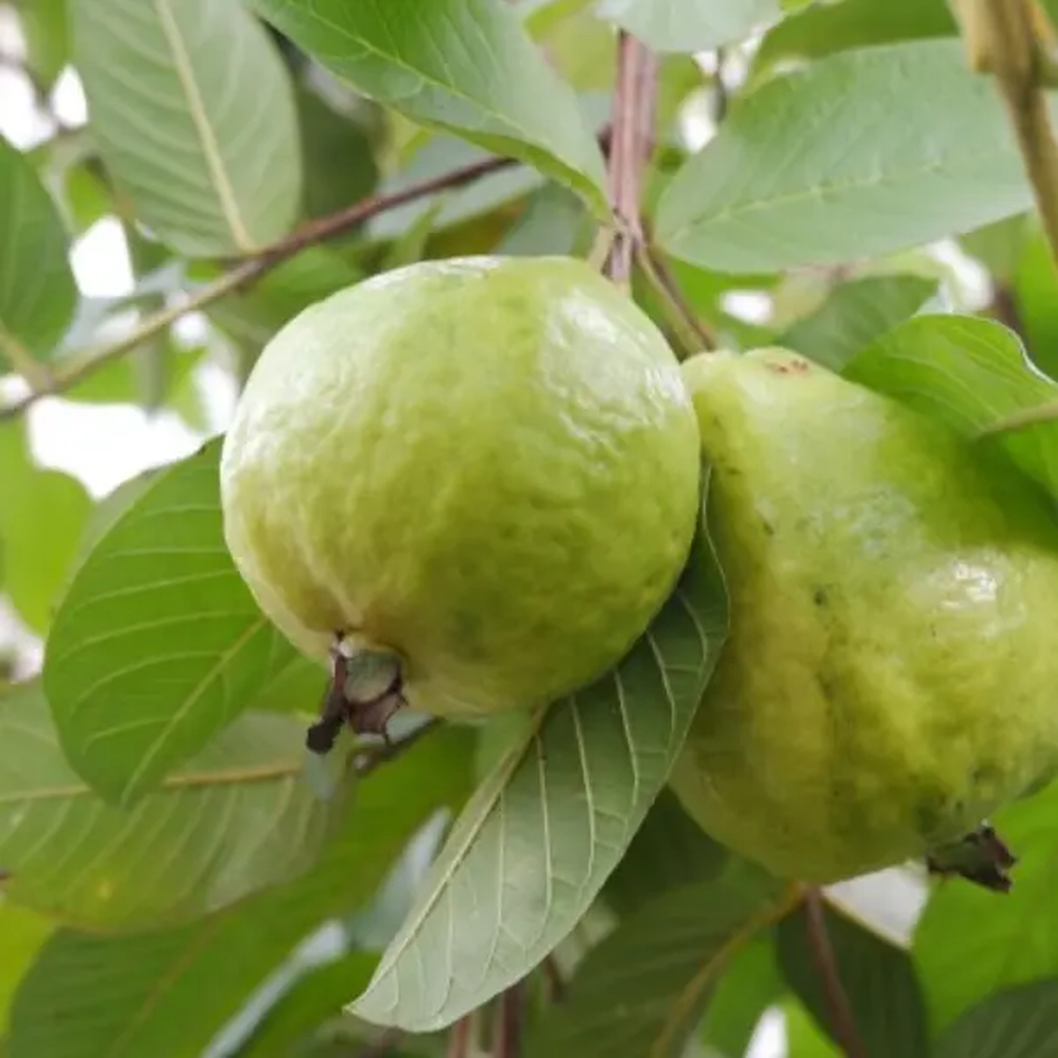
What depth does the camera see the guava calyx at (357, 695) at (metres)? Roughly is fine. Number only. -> 0.37
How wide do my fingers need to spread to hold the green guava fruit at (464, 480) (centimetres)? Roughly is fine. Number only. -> 7
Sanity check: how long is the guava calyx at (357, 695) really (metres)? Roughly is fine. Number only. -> 0.02
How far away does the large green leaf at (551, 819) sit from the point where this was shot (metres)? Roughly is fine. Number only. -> 0.40
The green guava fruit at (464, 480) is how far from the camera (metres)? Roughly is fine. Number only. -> 0.36
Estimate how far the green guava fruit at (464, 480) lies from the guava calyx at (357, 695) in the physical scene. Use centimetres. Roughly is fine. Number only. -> 4
